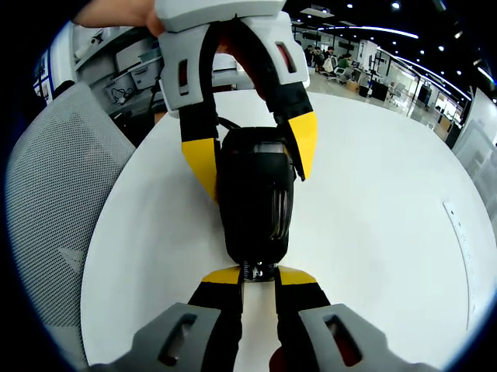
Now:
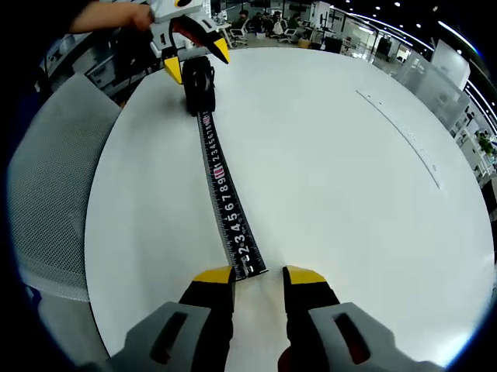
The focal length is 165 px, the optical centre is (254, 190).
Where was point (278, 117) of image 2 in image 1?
[371, 293]
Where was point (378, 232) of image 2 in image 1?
out of view
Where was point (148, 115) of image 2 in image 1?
[161, 198]
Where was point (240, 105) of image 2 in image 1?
[324, 255]
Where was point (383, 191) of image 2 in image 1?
out of view
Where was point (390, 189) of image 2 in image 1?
out of view
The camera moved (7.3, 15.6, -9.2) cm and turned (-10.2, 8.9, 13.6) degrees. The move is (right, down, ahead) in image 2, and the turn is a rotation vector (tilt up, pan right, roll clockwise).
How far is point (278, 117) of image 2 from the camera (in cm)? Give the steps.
Match in image 1: (371, 293)
Lens distortion: too large to triangulate
Estimated depth ≈ 22.3 cm
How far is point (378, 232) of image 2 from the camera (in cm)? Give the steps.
Match in image 1: out of view, so can't triangulate
Estimated depth ≈ 13.8 cm
